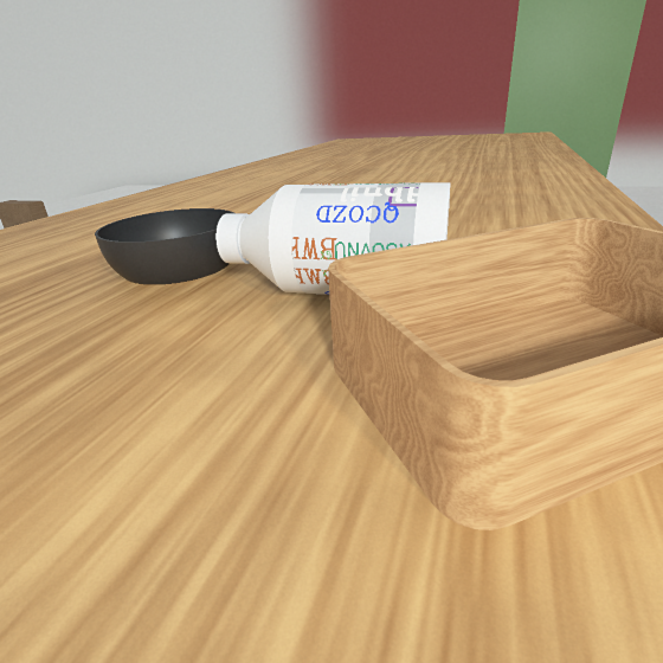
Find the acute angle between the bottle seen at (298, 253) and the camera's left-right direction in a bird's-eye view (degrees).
Approximately 15 degrees.
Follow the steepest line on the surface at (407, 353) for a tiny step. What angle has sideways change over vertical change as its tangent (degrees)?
Approximately 0 degrees.
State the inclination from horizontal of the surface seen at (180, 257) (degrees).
Approximately 80 degrees.
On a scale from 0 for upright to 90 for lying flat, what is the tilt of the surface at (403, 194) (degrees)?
Approximately 66 degrees.
